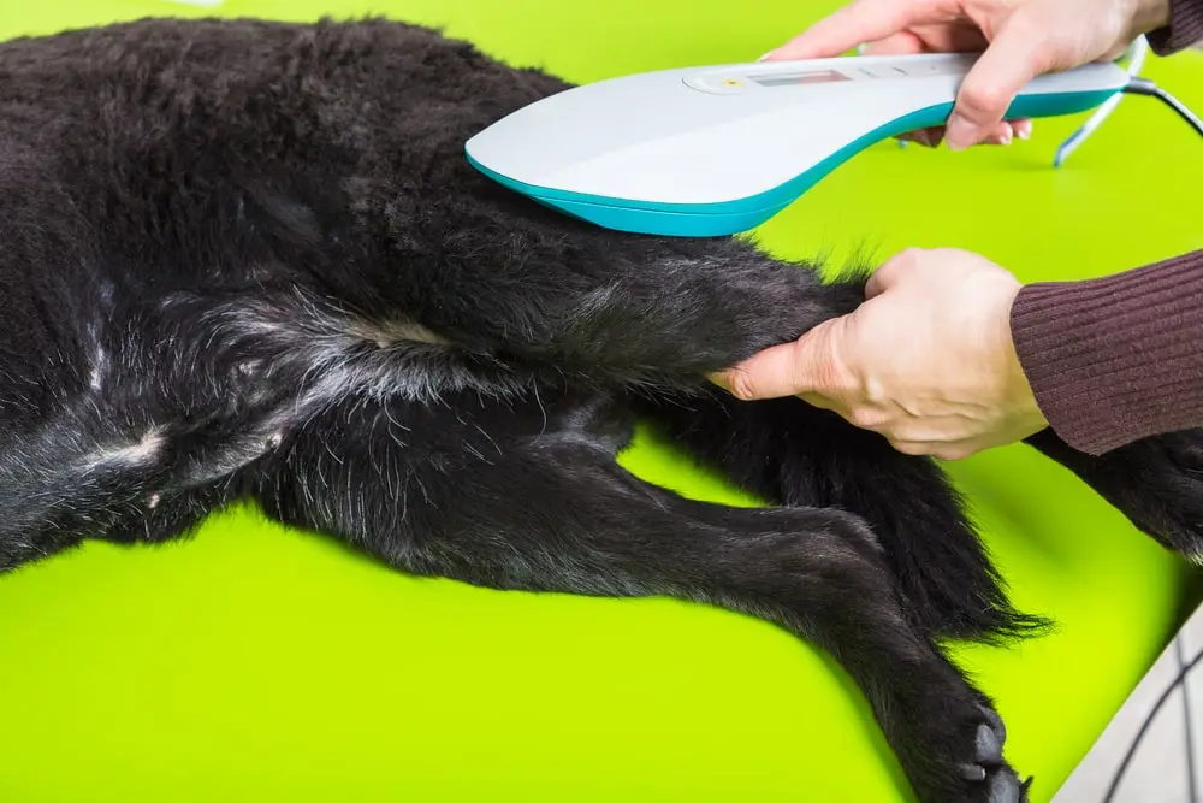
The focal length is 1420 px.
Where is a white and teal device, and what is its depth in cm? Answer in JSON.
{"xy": [735, 136], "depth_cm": 61.3}
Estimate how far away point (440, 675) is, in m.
0.628
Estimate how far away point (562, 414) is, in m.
0.710
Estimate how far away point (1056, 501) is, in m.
0.712
